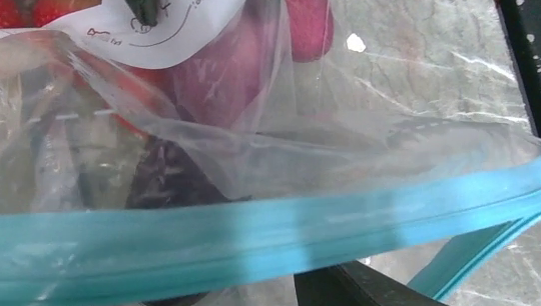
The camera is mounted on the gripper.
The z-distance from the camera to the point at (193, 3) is 5 inches.
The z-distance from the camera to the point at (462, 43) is 9 inches.
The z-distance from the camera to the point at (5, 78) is 5 inches.
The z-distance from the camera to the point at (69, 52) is 5 inches.
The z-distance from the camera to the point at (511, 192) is 4 inches.
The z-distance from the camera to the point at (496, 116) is 9 inches.
